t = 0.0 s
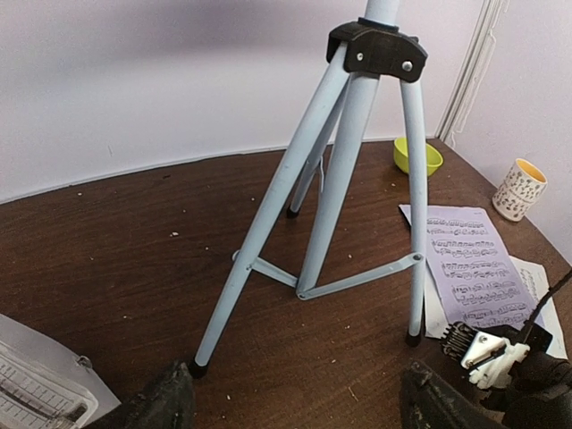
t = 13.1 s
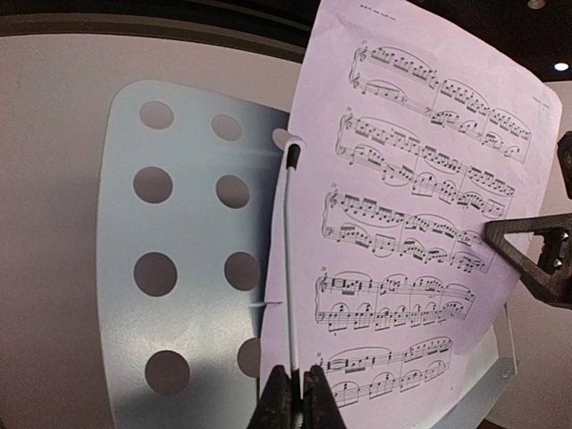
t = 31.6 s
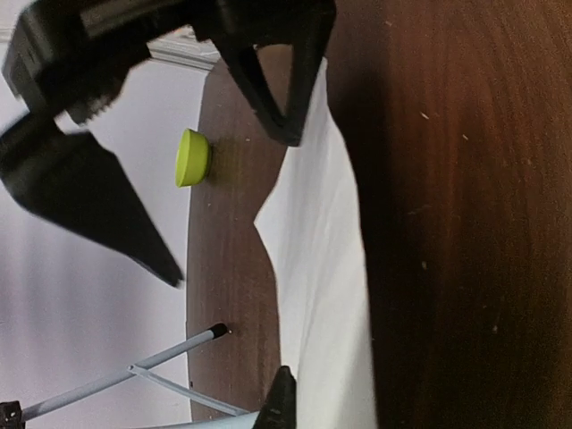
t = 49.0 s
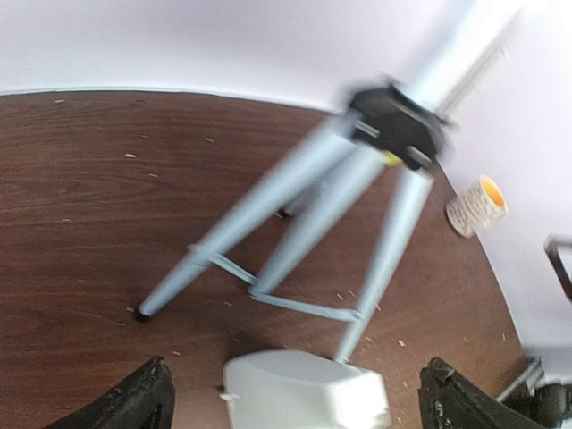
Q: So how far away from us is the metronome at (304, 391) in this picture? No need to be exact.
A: about 0.17 metres
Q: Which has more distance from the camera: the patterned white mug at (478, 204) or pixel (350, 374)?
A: the patterned white mug at (478, 204)
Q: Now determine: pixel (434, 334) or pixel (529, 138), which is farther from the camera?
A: pixel (529, 138)
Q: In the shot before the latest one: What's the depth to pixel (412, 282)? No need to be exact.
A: about 0.17 metres
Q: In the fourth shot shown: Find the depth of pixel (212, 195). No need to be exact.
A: about 0.43 metres
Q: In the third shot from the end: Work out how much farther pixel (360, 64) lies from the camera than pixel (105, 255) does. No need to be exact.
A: about 0.05 metres
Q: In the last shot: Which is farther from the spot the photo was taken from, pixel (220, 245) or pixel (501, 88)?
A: pixel (501, 88)
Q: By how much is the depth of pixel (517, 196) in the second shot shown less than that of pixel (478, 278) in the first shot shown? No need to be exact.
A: 0.24 metres
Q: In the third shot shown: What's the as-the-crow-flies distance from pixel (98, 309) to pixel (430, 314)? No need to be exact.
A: about 0.68 metres
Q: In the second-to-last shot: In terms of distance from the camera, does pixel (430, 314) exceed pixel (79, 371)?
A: nope
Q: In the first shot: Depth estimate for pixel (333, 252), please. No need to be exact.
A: about 0.43 metres
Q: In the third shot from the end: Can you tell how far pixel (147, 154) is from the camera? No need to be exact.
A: about 0.13 metres
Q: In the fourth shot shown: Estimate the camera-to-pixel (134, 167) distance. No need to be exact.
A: about 0.40 metres
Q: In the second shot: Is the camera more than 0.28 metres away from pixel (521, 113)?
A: nope
